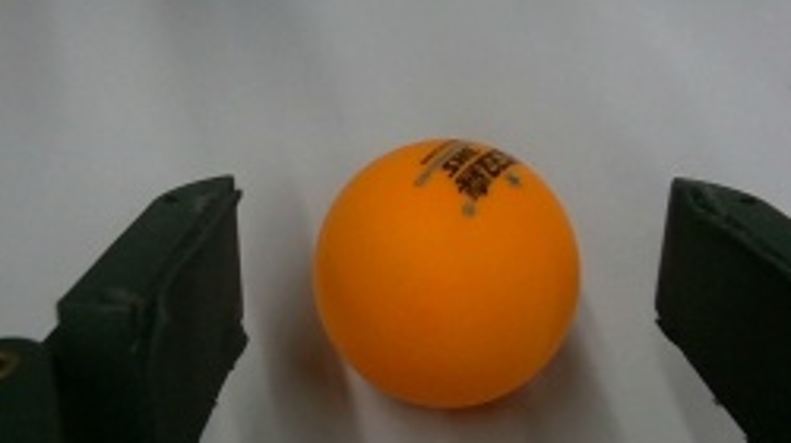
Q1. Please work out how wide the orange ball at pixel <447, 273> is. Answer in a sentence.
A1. The width of the orange ball at pixel <447, 273> is 38 millimeters.

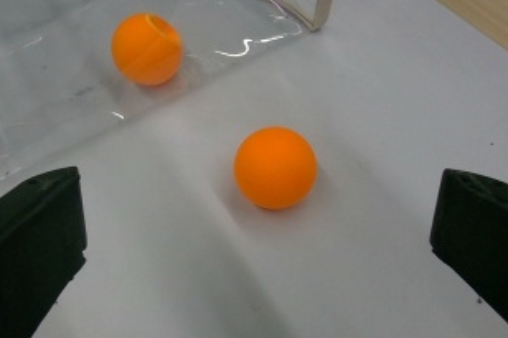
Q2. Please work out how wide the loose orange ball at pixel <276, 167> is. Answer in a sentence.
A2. The width of the loose orange ball at pixel <276, 167> is 39 millimeters.

